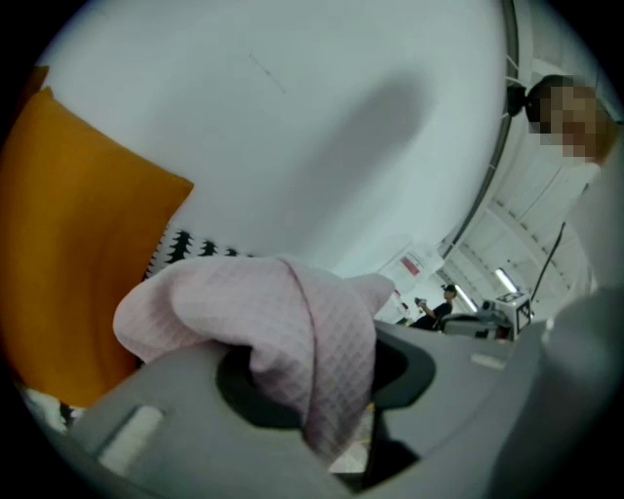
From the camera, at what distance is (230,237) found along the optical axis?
0.368 m

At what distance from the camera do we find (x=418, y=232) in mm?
1065

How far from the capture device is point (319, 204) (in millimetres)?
441

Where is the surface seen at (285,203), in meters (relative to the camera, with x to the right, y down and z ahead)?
(-0.081, -0.124, 0.385)

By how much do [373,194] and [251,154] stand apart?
44.3cm

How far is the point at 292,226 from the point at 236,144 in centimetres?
27.2

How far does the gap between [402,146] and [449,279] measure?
6.875 m

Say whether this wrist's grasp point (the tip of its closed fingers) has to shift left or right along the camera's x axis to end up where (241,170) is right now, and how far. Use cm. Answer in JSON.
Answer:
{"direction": "left", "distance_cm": 16.5}

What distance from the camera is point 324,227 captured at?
525mm

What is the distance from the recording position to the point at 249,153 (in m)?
0.258

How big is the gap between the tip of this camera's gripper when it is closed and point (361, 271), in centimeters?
95.2

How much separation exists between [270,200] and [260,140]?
0.144 meters

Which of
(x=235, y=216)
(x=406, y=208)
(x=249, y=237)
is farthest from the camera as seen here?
(x=406, y=208)

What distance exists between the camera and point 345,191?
454mm

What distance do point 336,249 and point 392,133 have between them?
50.0cm

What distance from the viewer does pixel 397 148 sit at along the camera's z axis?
41.0 centimetres

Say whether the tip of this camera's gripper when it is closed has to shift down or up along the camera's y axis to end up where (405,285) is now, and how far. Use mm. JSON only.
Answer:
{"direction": "down", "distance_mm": 233}

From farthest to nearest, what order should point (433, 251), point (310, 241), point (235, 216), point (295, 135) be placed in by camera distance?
1. point (433, 251)
2. point (310, 241)
3. point (235, 216)
4. point (295, 135)

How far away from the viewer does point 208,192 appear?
0.266 metres

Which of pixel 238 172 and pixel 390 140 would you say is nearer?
pixel 238 172

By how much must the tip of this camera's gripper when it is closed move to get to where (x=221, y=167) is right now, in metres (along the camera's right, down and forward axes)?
(-0.198, -0.220, 0.138)

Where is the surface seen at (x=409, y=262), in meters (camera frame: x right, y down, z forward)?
(0.742, 0.108, 1.036)

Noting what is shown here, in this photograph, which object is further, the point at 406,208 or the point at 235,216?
the point at 406,208

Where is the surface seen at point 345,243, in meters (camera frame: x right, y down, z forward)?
(0.139, -0.026, 0.659)

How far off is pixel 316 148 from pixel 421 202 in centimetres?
76.3

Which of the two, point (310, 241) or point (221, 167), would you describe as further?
point (310, 241)

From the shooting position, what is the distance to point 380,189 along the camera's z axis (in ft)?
1.698
